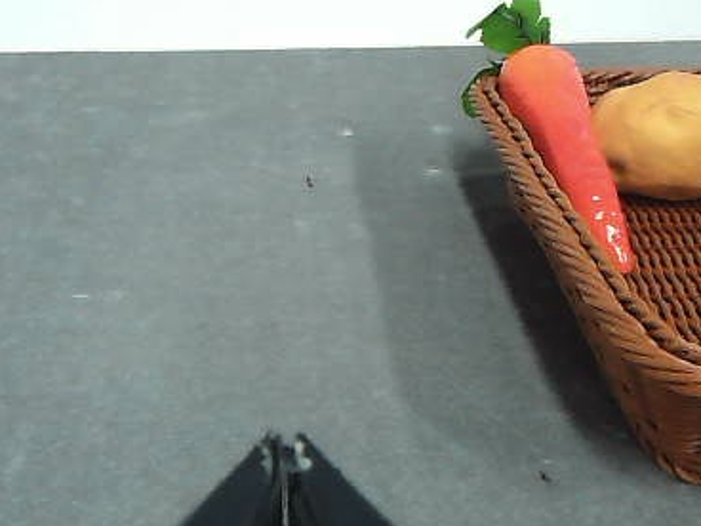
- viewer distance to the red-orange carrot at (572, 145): 42 cm.
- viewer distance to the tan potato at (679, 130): 43 cm.
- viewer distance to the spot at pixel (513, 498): 29 cm.
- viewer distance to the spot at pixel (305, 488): 11 cm.
